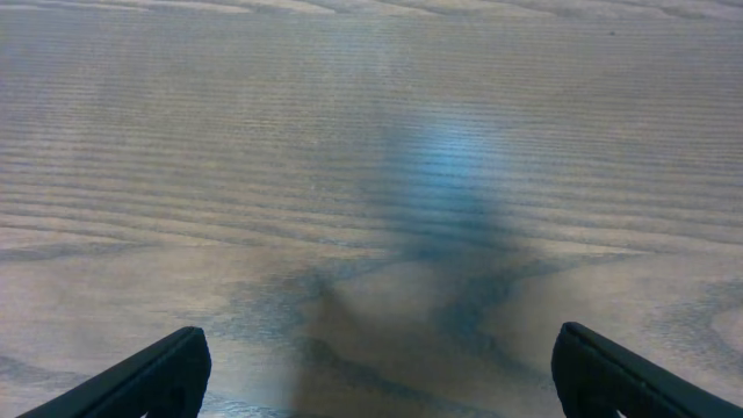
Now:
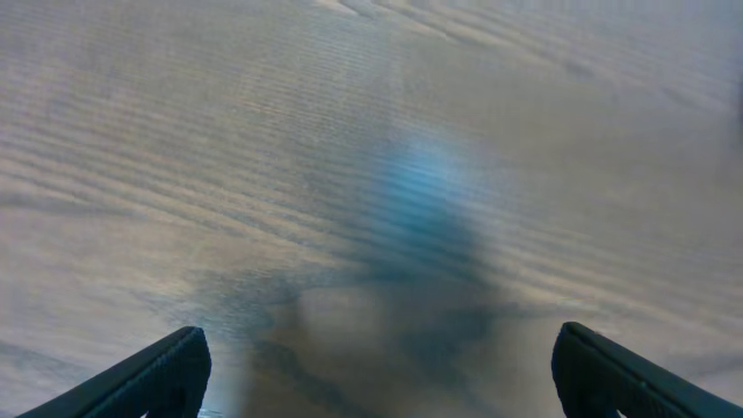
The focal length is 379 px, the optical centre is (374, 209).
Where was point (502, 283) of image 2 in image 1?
[520, 244]
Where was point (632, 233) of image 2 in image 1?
[652, 168]
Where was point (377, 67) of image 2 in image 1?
[362, 59]
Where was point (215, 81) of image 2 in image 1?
[213, 108]
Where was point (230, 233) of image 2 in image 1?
[251, 245]
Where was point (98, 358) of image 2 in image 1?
hidden
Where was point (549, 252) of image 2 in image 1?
[565, 203]
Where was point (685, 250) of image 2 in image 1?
[716, 173]
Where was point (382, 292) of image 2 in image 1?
[402, 273]
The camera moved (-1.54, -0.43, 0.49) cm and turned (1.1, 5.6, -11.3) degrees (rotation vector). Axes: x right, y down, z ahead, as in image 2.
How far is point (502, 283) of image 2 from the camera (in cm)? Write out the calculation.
Same point in image 1: (520, 244)
Lens distortion: small
Corrected for the turn = (520, 244) rotated by (-1.1, -5.6, 11.3) degrees = (469, 274)
Parallax in x = 469 - 502 = -33 px
Pixels from centre = 469 - 374 = 95 px
Depth = (focal length · move right - pixels from centre · move ahead) / parallax = (379 · (-1.54) - 95 · 0.49) / (-33) = (-583.66 - 46.55) / (-33) = -630.21 / (-33) = 19.1 cm
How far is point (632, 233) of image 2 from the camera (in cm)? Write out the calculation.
Same point in image 1: (652, 168)
Lens distortion: small
Corrected for the turn = (652, 168) rotated by (-1.1, -5.6, 11.3) degrees = (600, 226)
Parallax in x = 600 - 632 = -32 px
Pixels from centre = 600 - 374 = 226 px
Depth = (focal length · move right - pixels from centre · move ahead) / parallax = (379 · (-1.54) - 226 · 0.49) / (-32) = (-583.66 - 110.74) / (-32) = -694.4 / (-32) = 21.7 cm
